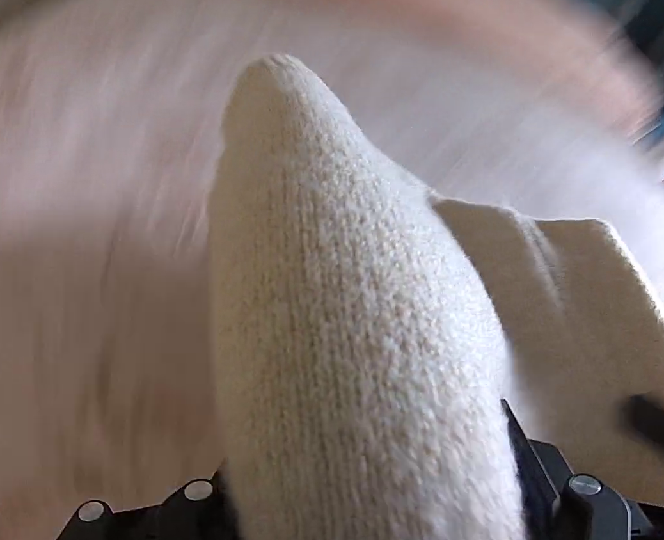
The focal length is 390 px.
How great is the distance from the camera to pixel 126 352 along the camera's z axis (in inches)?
7.22

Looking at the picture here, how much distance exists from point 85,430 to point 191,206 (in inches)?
6.39

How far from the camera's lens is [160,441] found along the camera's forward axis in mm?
162

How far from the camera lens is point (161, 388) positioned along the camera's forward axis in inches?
7.03

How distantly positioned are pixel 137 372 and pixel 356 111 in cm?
36.0

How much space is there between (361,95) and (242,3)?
356 millimetres

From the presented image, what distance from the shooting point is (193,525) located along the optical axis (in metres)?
0.064

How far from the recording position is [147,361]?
185mm

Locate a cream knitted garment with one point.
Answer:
(353, 341)

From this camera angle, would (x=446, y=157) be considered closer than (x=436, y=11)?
Yes

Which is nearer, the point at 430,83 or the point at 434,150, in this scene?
the point at 434,150

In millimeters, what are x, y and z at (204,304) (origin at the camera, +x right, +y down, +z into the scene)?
(-74, 19, 217)

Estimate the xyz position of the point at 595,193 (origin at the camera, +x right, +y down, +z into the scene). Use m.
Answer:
(0.469, -0.153, 0.587)

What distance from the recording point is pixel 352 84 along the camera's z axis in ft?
1.546

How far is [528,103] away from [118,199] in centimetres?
87.0

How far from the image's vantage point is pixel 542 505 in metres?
0.065

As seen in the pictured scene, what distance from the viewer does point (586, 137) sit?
32.61 inches

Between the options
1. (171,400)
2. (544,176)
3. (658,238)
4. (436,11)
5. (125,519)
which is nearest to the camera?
(125,519)
